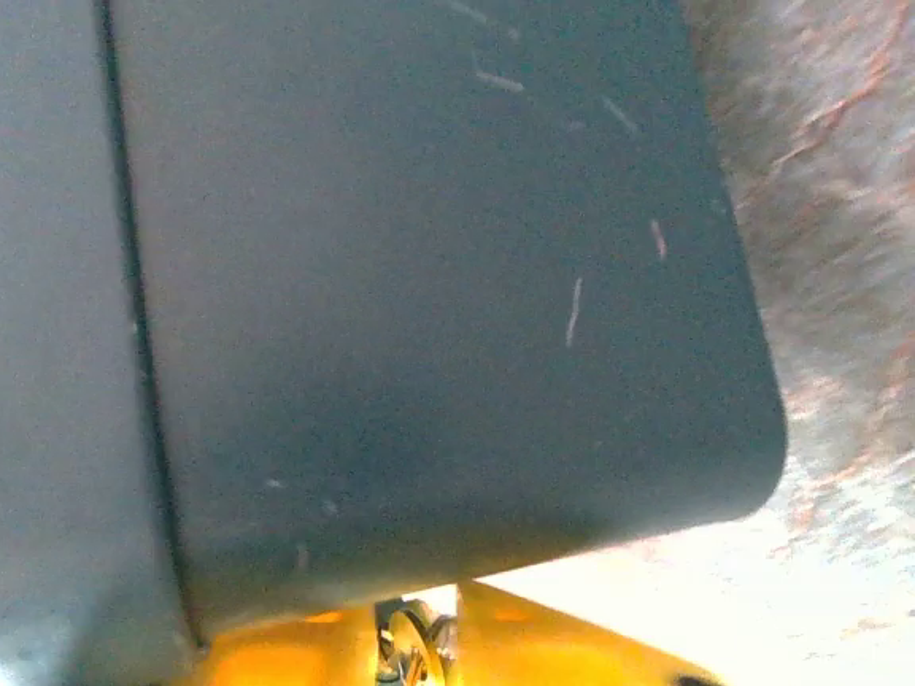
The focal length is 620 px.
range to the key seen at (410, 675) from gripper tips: 1.3cm
